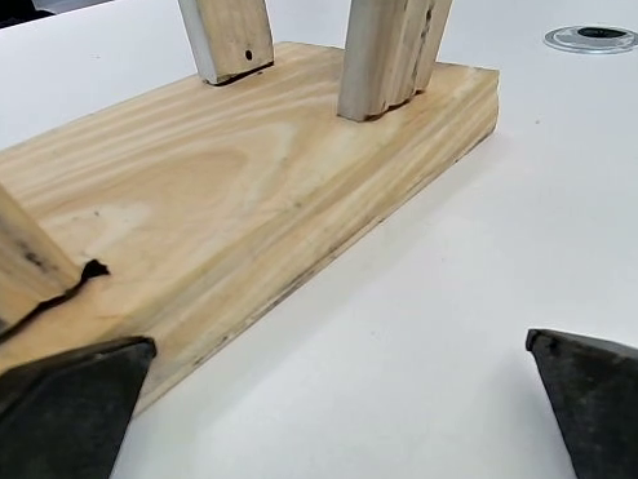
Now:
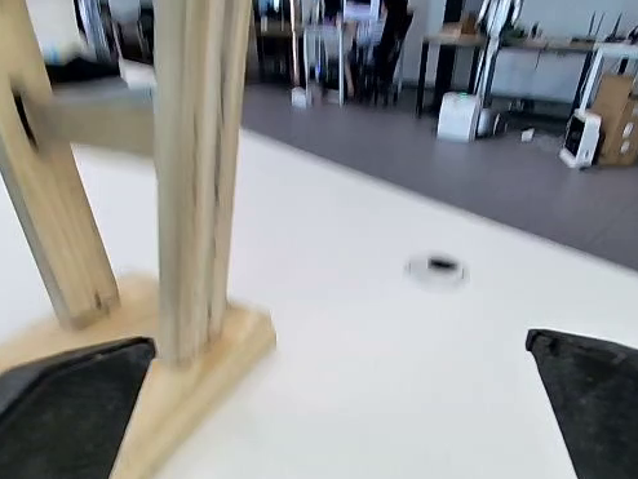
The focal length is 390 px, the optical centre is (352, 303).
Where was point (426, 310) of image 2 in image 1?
[599, 79]
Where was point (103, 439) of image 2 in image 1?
on the gripper
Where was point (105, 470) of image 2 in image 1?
on the gripper
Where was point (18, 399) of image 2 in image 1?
on the gripper
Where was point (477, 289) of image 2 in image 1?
out of view
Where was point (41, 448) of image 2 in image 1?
on the gripper
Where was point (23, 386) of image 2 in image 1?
on the gripper
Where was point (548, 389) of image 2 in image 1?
on the gripper
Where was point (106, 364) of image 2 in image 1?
on the gripper
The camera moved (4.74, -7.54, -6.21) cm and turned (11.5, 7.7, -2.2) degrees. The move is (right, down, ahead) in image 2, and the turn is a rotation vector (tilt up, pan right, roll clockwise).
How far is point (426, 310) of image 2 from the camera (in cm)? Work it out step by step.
Match in image 1: (599, 79)
Lens distortion: small
With the camera's turn undone = (599, 79) rotated by (-11.5, -7.7, 2.2) degrees = (520, 192)
Disparity in y = 192 - 310 = -118 px
Pixels from centre = 192 - 303 = -111 px
Depth = (focal length * move down - pixels from centre * move ahead) / disparity = (390 * (-7.54) - (-111) * (-6.21)) / (-118) = (-2940.6 - 689.31) / (-118) = -3629.91 / (-118) = 30.8 cm
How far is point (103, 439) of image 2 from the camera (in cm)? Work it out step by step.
Match in image 1: it moves with the camera, so can't triangulate
Estimated depth: about 7.9 cm
